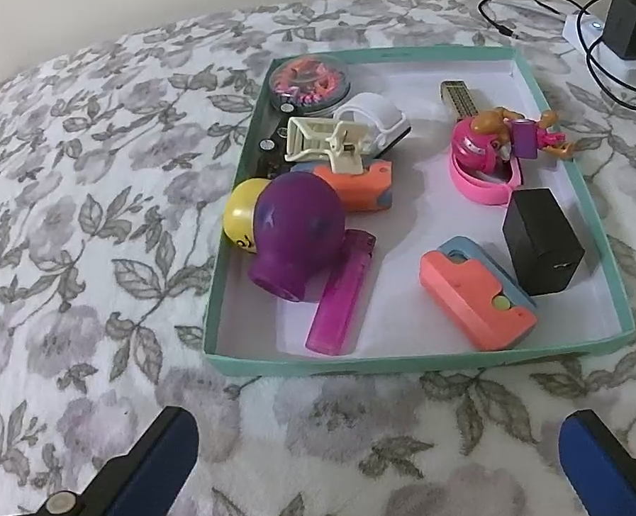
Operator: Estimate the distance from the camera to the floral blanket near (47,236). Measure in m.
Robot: Roughly 0.352 meters.
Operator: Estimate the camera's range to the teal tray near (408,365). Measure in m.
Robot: 0.217 meters.
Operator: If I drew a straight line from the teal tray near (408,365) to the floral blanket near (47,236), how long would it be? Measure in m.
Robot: Best guess: 0.339 meters.
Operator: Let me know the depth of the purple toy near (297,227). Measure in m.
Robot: I'd estimate 0.235 meters.
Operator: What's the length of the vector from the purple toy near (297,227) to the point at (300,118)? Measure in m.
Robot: Straight line: 0.101 meters.
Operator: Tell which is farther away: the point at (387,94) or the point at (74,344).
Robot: My answer is the point at (387,94).
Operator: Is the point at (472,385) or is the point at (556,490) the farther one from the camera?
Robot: The point at (472,385) is the farther one.
